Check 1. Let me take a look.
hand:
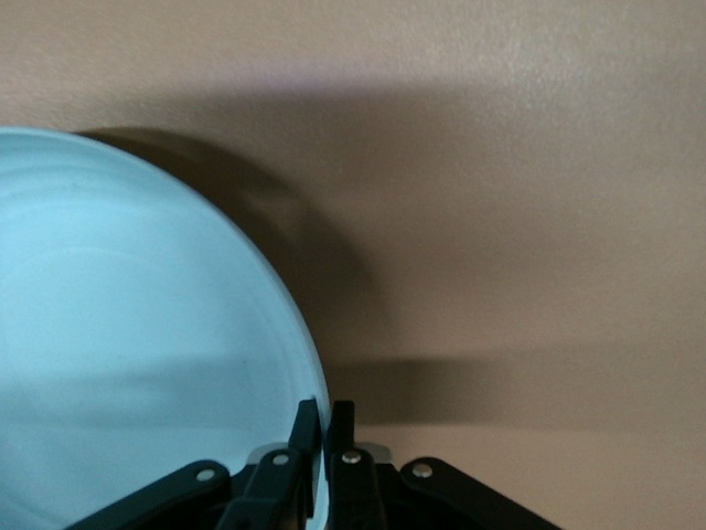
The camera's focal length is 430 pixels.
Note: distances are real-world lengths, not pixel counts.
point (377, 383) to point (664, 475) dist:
0.118 metres
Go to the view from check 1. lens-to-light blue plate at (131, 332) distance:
0.164 metres
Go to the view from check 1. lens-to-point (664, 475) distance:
0.165 metres
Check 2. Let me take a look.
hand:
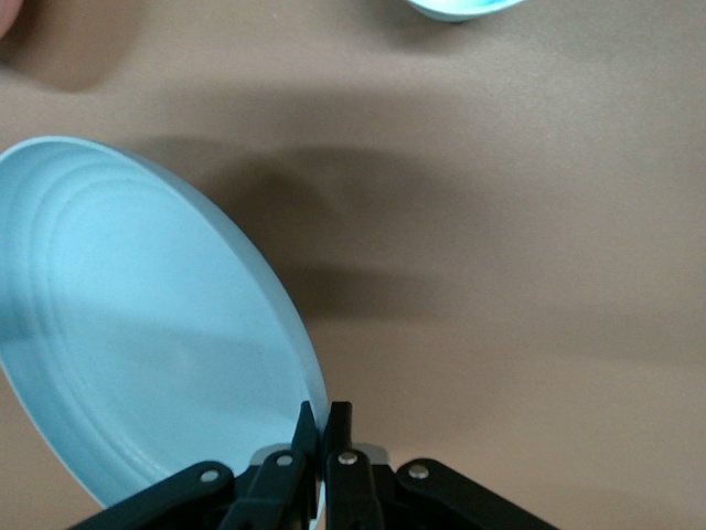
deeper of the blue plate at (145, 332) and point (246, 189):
point (246, 189)
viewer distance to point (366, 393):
0.282 metres
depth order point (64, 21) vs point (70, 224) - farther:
point (64, 21)
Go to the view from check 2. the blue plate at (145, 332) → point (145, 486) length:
0.083 metres
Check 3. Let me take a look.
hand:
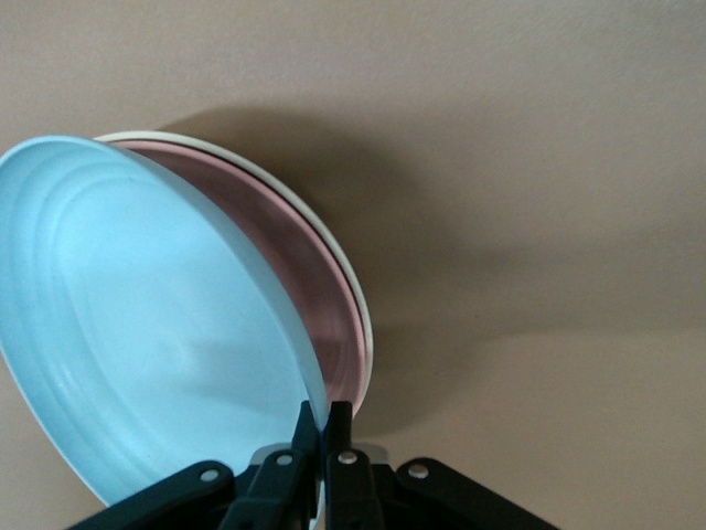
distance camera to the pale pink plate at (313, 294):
0.193 metres
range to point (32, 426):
0.299 metres
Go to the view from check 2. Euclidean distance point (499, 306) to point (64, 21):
0.285 metres
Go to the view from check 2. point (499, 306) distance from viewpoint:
0.249 metres
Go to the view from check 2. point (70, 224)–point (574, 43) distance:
0.235 metres
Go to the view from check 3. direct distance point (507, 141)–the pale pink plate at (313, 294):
0.104 metres
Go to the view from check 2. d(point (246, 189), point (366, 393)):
0.151 metres
